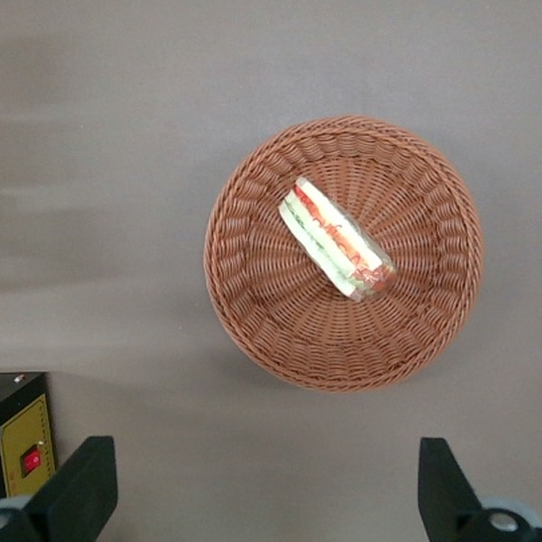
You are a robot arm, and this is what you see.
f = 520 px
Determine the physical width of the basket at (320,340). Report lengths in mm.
approx. 292 mm

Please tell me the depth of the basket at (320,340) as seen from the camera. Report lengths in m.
approx. 0.603 m

